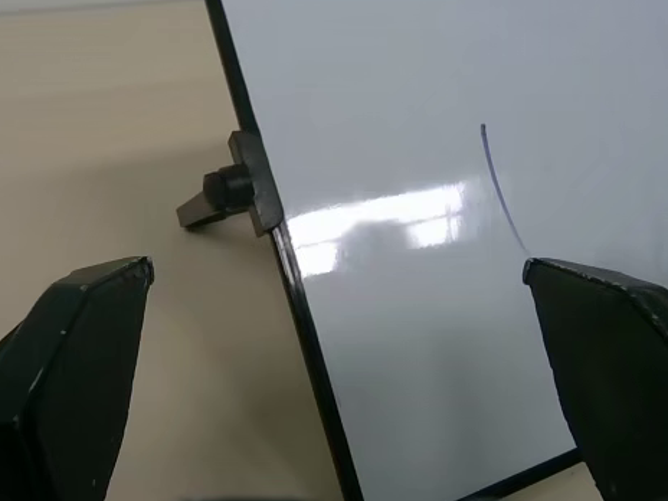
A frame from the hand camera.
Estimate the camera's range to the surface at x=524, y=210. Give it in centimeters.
Approximately 20.5 centimeters.

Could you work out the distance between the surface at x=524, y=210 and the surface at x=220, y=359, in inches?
4.9 inches or so.

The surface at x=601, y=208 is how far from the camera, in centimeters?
The depth is 21.7 centimeters.

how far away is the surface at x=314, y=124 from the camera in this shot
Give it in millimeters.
It's about 185 millimeters away.

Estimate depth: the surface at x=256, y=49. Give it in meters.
Maybe 0.183 meters.

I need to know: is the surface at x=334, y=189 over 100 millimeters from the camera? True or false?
True

